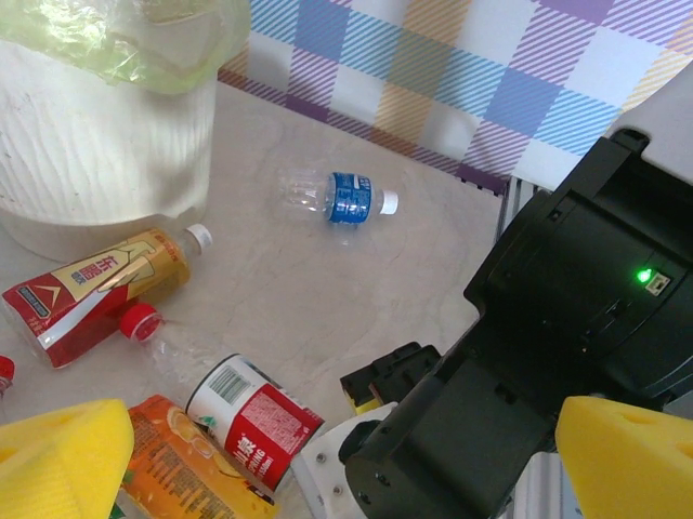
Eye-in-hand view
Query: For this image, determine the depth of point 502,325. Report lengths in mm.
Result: around 175mm
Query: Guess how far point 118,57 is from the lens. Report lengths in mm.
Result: around 280mm
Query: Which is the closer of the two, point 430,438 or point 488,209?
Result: point 430,438
